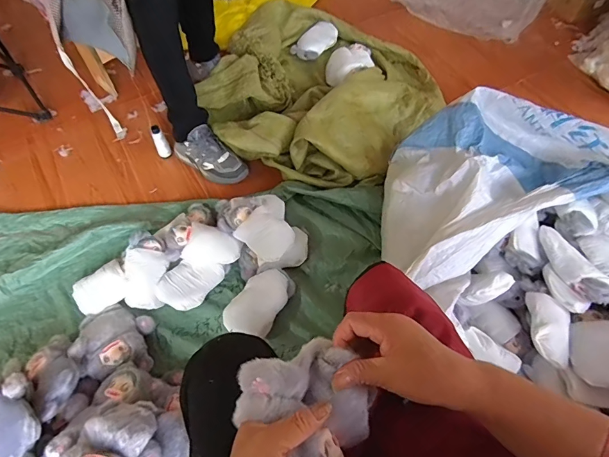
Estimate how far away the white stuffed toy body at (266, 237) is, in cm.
100.1
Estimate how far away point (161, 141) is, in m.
1.16
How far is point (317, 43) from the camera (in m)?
1.43
